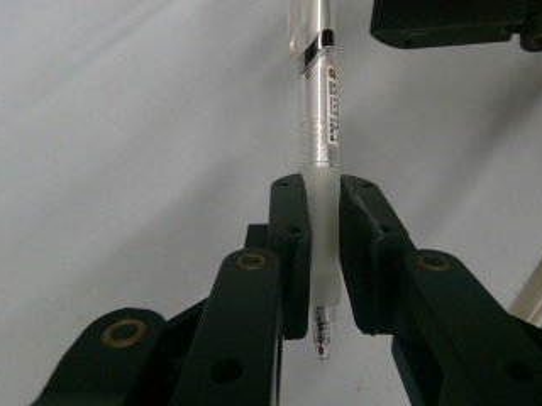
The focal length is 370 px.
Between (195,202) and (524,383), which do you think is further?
(195,202)

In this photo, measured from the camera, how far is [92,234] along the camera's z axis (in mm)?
140

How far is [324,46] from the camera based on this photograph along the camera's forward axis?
9.6 centimetres

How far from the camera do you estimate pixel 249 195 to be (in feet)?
0.505

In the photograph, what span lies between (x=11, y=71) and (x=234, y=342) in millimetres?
143

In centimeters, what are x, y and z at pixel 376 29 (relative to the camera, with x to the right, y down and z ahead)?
(3.3, -5.3, 11.0)

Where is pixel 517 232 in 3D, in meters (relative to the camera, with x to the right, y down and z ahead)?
(0.128, 0.015, 0.181)

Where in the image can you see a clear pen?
(319, 127)

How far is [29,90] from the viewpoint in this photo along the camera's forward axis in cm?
14.2

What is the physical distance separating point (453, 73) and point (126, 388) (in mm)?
200

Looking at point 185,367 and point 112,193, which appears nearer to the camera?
point 185,367

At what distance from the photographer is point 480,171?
0.181 metres

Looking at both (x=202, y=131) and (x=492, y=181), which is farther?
(x=492, y=181)

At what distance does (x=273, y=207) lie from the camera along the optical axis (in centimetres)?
9.0

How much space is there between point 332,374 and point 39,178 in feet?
0.450

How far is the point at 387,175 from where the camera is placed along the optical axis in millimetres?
169

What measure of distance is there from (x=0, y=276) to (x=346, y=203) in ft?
0.399

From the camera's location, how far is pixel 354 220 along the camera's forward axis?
0.294 feet
